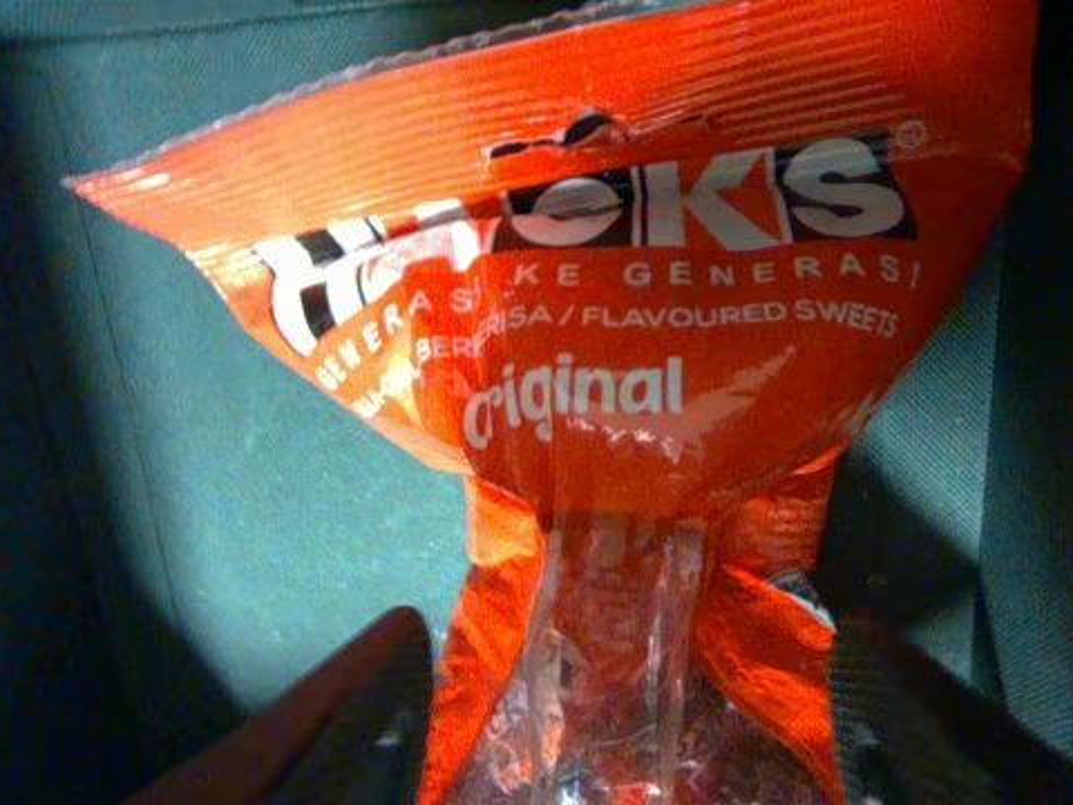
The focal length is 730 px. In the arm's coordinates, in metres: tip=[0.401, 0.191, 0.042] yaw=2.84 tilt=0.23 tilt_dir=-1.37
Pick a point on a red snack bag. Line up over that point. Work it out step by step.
Red snack bag: pixel (595, 235)
Where the gripper would land: (628, 665)
Gap right in the image ≈ -0.004 m
Gap up in the image ≈ 0.054 m
Image right, in the arm's axes = (cos(yaw), sin(yaw)) = (cos(2.84), sin(2.84)) = (-0.955, 0.297)
Image up, in the arm's axes = (-sin(yaw), cos(yaw)) = (-0.297, -0.955)
Move = gap right × image right + gap up × image up = -0.004 × (-0.955, 0.297) + 0.054 × (-0.297, -0.955) = (-0.012, -0.053) m
New position = tip + move = (0.401, 0.191) + (-0.012, -0.053) = (0.389, 0.138) m
Length of the move = √((-0.012)² + (-0.053)²) = 0.054 m
Lined up before the move (within 0.02 m)? 0.054 ≥ 0.02, so no
